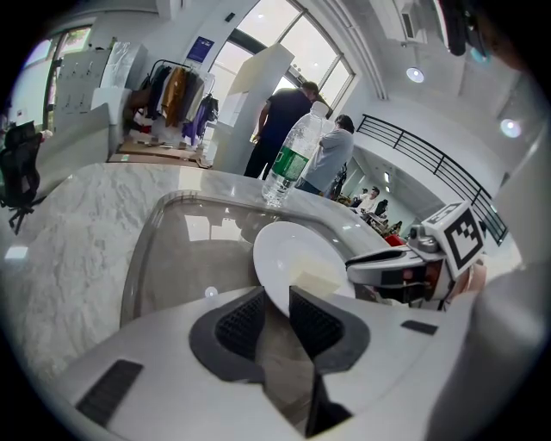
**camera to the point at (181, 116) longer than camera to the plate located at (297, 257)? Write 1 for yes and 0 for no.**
1

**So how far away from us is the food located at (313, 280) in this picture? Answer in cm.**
It's 15.7 cm away.

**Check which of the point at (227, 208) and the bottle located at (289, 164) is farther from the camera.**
I think the bottle located at (289, 164).

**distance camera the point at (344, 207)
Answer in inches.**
30.9 in or so.

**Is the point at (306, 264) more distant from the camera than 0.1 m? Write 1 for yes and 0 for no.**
1

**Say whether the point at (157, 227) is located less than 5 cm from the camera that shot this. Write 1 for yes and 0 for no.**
0

